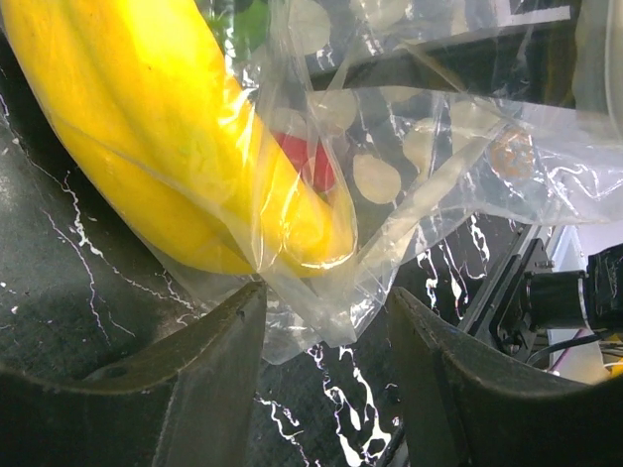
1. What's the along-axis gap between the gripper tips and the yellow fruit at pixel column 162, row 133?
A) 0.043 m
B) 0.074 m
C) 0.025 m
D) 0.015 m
C
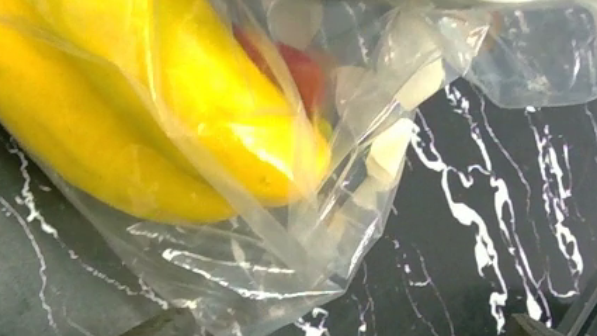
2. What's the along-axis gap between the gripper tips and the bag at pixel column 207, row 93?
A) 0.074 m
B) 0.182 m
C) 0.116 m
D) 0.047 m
D
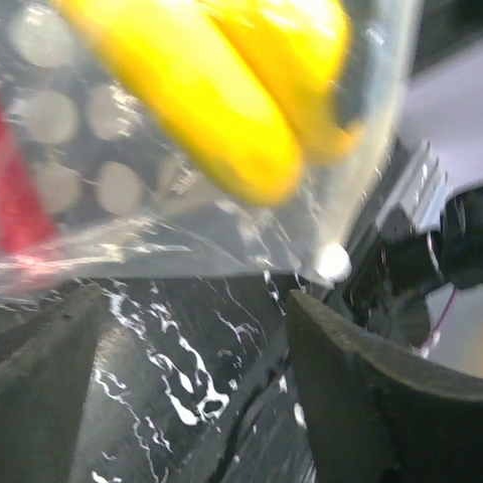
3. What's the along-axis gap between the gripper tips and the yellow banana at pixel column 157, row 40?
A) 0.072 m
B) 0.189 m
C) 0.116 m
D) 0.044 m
D
